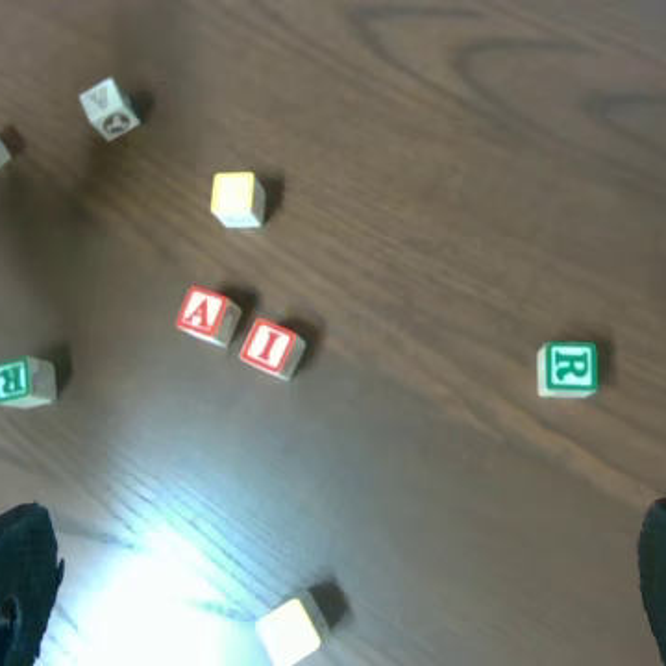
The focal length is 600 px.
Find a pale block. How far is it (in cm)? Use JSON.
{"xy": [239, 193], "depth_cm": 42.6}
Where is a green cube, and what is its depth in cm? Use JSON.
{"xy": [21, 378], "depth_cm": 42.4}
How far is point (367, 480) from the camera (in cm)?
39.6
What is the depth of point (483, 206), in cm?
42.5
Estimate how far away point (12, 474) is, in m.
0.442
